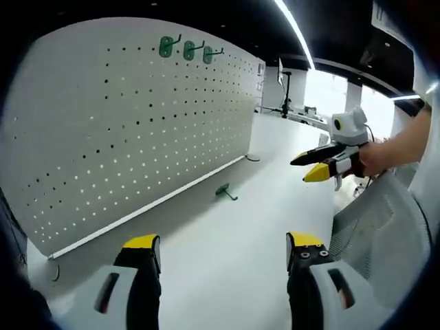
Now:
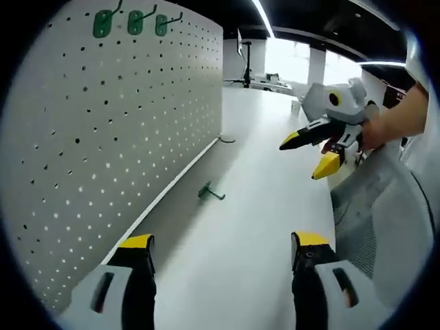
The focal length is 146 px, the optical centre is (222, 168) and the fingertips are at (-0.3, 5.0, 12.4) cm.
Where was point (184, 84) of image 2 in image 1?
[220, 104]
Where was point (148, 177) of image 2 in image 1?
[170, 172]
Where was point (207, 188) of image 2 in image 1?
[225, 189]
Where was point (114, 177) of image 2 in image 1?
[142, 162]
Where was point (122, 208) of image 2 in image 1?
[142, 188]
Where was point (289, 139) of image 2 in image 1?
[299, 156]
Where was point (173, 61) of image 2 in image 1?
[214, 84]
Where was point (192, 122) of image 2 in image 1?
[218, 137]
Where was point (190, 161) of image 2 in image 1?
[211, 170]
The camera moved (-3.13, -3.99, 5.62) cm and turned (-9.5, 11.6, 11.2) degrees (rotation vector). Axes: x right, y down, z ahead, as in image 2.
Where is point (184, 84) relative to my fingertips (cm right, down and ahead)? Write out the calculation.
Match in image 1: (220, 104)
Lens distortion: too large to triangulate
Depth: about 24.3 cm
Right of the camera: about -7.3 cm
Down from the camera: about -16.3 cm
Offset = (right, down, depth) - fingertips = (-7.3, -16.3, 24.3) - (-0.3, 5.0, 12.4) = (-7.0, -21.3, 11.9) cm
If I closed now, would that point be between the fingertips? no
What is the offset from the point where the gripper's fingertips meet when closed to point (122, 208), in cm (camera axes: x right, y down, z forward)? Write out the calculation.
Match in image 1: (142, 188)
Lens distortion: too large to triangulate
Depth: about 18.3 cm
Right of the camera: about -15.7 cm
Down from the camera: about 6.4 cm
Offset = (right, down, depth) - fingertips = (-15.7, 6.4, 18.3) - (-0.3, 5.0, 12.4) = (-15.4, 1.4, 5.9) cm
If I closed now, would that point be between the fingertips? no
